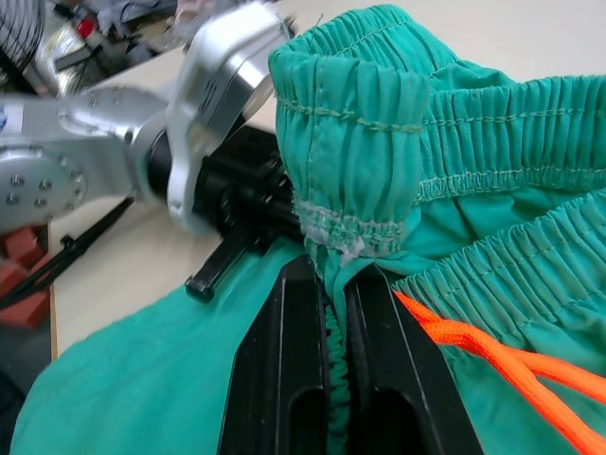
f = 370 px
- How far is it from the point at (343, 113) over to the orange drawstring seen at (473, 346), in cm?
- That's roughly 5.8 cm.
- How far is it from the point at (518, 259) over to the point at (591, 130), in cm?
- That's roughly 4.2 cm.
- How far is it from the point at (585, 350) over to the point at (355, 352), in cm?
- That's roughly 5.8 cm.
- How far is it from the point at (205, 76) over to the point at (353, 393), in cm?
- That's roughly 11.6 cm.
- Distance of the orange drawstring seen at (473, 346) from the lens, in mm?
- It's roughly 81 mm from the lens.
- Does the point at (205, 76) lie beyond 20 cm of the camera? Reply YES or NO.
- NO
